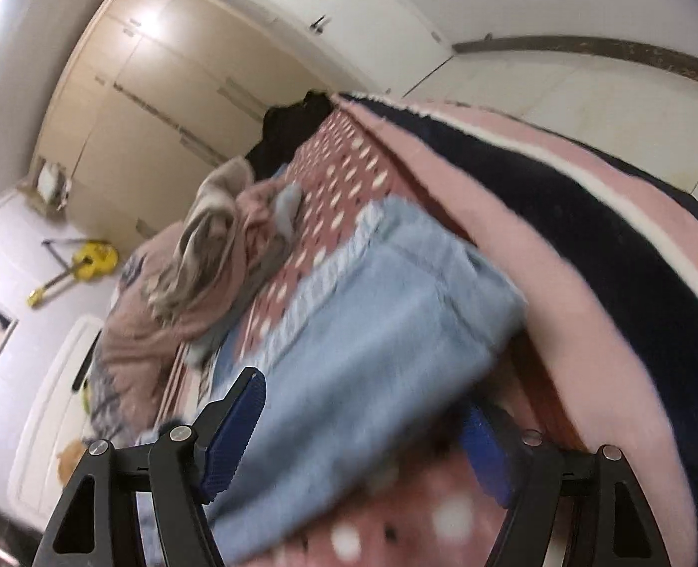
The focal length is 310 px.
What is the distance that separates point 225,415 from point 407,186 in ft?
0.691

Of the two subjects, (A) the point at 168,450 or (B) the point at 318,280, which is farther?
(B) the point at 318,280

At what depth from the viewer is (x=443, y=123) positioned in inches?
10.50

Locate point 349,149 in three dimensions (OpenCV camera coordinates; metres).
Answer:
(0.001, -0.205, 0.440)

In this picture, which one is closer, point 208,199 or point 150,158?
point 208,199

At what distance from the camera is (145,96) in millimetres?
1466

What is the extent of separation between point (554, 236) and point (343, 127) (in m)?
0.590

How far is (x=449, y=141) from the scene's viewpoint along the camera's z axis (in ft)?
0.763

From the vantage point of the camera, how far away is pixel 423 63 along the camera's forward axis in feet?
6.881

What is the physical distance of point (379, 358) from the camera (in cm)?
11.7

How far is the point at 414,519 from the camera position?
0.094 m

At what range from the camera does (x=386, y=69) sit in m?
2.124

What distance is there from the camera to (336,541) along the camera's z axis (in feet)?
0.362

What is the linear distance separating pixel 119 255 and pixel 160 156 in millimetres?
1005

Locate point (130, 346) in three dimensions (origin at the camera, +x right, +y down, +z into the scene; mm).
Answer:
(-667, 186, 750)

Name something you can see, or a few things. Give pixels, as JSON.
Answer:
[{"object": "tiled floor", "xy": [609, 99]}]

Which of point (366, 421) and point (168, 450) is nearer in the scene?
point (168, 450)

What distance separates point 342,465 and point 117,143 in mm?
2501
